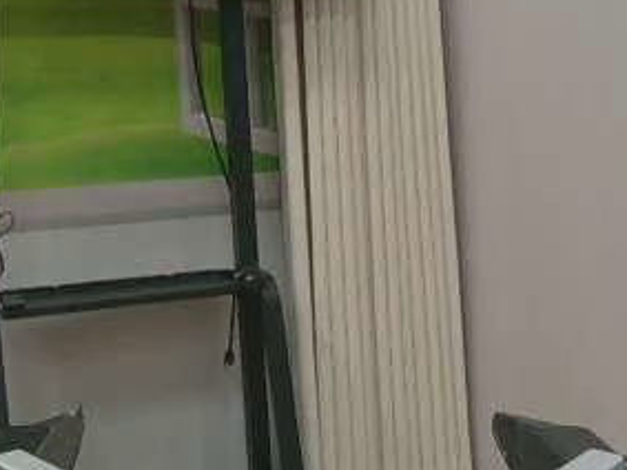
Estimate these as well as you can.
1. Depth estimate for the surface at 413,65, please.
roughly 1.82 metres
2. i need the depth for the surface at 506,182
roughly 1.75 metres
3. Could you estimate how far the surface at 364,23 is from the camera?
roughly 1.78 metres
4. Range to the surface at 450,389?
roughly 1.91 metres
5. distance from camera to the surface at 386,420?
roughly 1.86 metres
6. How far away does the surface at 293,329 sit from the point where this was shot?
roughly 1.82 metres
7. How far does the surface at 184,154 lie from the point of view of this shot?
roughly 1.81 metres
